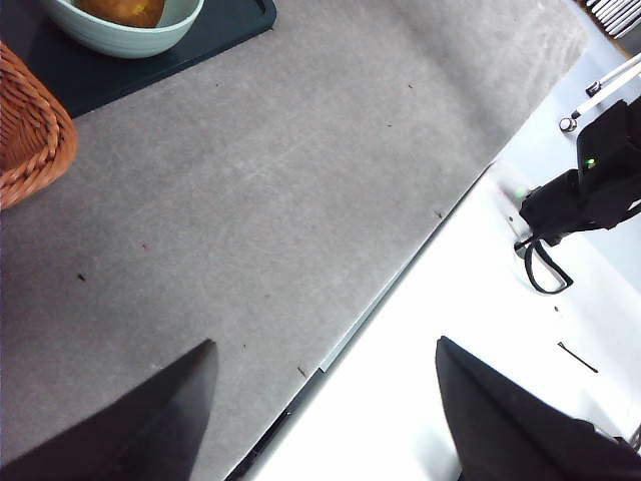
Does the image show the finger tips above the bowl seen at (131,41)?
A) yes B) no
B
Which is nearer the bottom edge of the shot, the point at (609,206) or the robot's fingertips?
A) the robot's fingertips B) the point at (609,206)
A
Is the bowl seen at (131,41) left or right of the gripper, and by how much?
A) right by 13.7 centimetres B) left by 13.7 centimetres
B
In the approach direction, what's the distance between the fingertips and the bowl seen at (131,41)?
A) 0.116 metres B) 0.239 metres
B
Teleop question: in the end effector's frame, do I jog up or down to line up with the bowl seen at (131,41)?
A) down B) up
B
